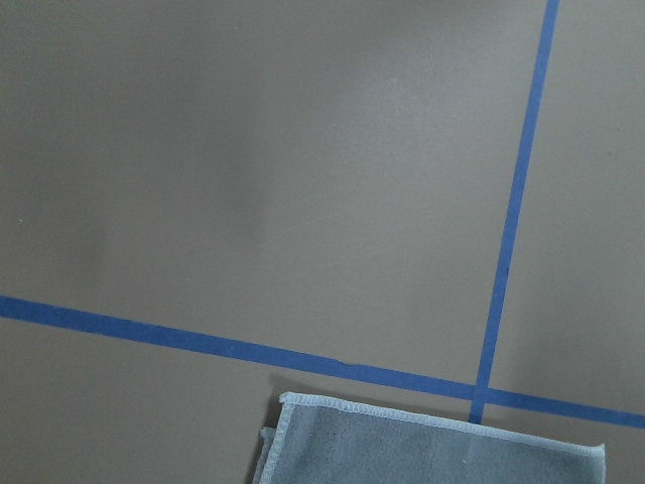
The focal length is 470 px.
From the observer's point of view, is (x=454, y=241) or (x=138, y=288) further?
(x=454, y=241)

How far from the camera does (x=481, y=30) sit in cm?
30.9

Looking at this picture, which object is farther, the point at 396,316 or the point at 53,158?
the point at 396,316

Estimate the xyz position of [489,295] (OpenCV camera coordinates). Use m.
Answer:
(0.110, 0.034, 0.310)

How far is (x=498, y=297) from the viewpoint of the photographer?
31.2 cm

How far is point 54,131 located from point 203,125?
0.239 feet

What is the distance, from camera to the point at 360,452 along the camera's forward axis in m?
0.28

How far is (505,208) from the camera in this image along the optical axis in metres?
0.31

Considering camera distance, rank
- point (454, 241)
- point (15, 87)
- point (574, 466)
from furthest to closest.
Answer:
1. point (574, 466)
2. point (454, 241)
3. point (15, 87)

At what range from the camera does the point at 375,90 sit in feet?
0.94

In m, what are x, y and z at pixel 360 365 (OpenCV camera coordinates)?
(0.023, 0.073, 0.283)

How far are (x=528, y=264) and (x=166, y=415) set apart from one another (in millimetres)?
247

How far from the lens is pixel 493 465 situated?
307 mm

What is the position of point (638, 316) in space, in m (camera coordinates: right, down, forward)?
(0.237, 0.054, 0.349)

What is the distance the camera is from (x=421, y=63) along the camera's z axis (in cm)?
29.6

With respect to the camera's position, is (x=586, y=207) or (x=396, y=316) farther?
(x=586, y=207)

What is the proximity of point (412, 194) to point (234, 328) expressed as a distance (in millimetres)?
136

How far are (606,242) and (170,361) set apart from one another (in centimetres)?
30.8

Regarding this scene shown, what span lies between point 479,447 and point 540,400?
0.06 meters

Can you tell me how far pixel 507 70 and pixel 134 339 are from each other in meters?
0.29

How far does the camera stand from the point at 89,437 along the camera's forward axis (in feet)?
0.78

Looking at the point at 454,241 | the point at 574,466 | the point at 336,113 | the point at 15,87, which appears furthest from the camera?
the point at 574,466

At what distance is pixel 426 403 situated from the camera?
0.30m
